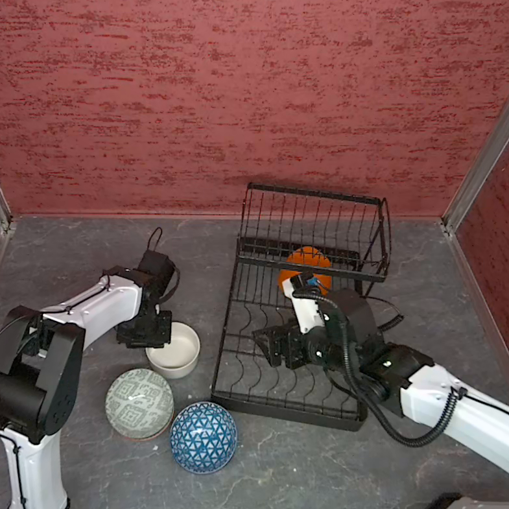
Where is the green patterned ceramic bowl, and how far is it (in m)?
(141, 403), 0.870 m
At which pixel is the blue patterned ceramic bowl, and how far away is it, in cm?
(203, 436), 84.5 cm
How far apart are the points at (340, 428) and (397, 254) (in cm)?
50.3
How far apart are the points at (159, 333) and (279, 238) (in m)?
0.425
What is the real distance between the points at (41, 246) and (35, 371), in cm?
70.3
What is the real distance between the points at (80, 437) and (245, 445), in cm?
30.7
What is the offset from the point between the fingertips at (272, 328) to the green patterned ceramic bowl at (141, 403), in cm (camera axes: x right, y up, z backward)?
-23.8, -14.4, -3.3
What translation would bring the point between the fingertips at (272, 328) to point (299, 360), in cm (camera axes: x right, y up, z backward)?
3.1, -3.7, 9.3
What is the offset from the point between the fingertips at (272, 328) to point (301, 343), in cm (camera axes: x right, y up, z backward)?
3.2, -0.9, 10.0
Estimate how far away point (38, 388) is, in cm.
51.6
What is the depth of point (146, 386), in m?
0.873
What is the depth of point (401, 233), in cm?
122.1
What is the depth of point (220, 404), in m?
0.826
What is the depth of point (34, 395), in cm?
51.3
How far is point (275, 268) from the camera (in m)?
0.848
